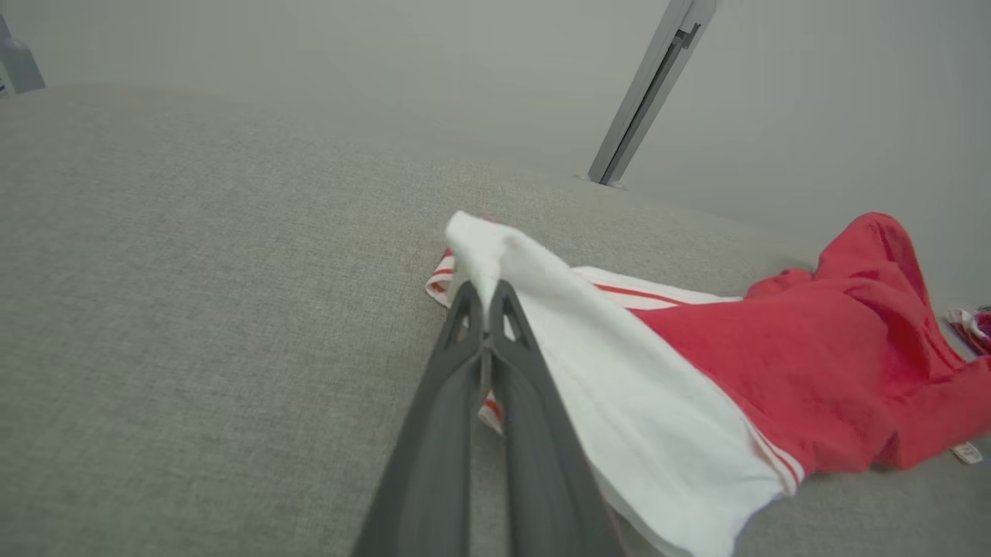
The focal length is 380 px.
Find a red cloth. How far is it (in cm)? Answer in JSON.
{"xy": [827, 354], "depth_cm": 17.8}
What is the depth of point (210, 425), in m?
0.133
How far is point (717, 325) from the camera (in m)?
0.182
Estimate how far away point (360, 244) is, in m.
0.219
